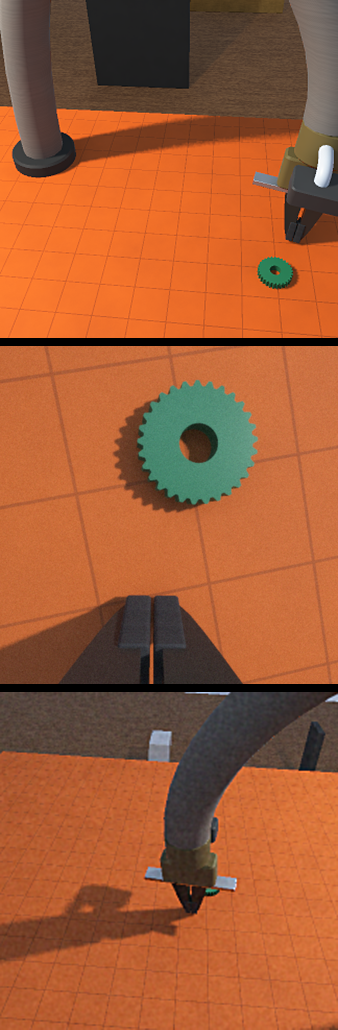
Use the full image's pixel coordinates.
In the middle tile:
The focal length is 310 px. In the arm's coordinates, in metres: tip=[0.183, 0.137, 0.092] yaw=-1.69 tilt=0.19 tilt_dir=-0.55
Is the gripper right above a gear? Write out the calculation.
Gear: at (205, 419)
Going straight down, the gripper lands at: (151, 611)
Offset right in the image ≈ 0.016 m
Offset up in the image ≈ 0.064 m
Image right, in the arm's axes = (cos(yaw), sin(yaw)) = (cos(-1.69), sin(-1.69)) = (-0.119, -0.993)
Image up, in the arm's axes = (-sin(yaw), cos(yaw)) = (0.993, -0.119)
Move = offset right × image right + offset up × image up = 0.016 × (-0.119, -0.993) + 0.064 × (0.993, -0.119) = (0.062, -0.024) m
Target = tip + move = (0.183, 0.137) + (0.062, -0.024) = (0.245, 0.113) m
Length of the move = √(0.062² + (-0.024)²) = 0.066 m
Lined up (within 0.02 m)? 0.066 ≥ 0.02, so no
